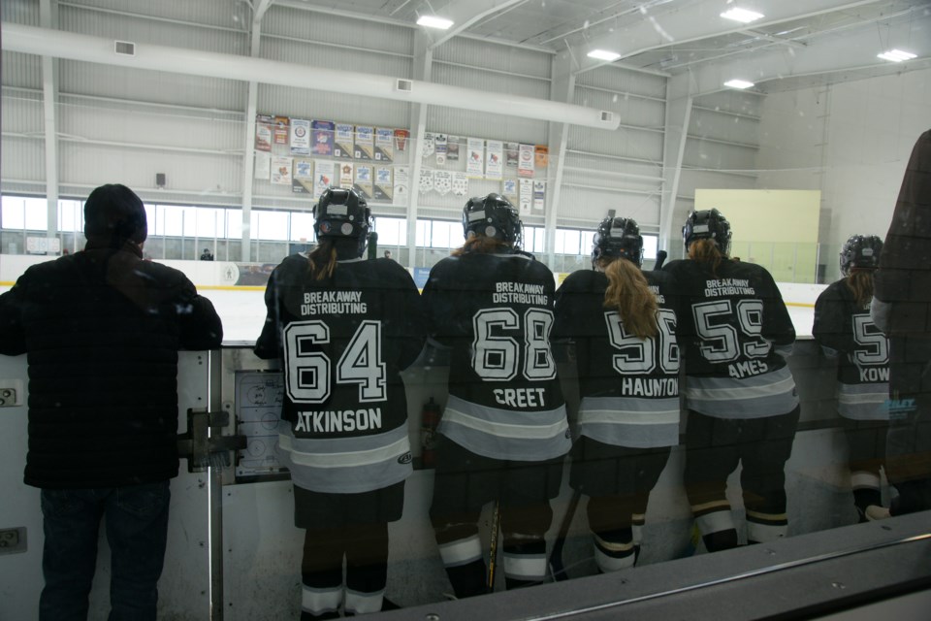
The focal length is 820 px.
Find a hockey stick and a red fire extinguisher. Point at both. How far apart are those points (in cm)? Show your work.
Hockey stick: at (561, 539), depth ≈ 382.4 cm
Red fire extinguisher: at (429, 433), depth ≈ 368.5 cm
Offset across the image ≈ 80.6 cm
Depth offset = 382.4 - 368.5 = 13.9 cm
Distance = √(offset across the image² + depth offset²) = √(80.6² + 13.9²) = 81.8 cm
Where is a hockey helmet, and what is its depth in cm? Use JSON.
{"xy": [493, 219], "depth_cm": 302.2}
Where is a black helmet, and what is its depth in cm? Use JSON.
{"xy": [342, 216], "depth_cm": 291.3}
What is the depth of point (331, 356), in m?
3.267
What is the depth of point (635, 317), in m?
4.019
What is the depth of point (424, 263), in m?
3.142
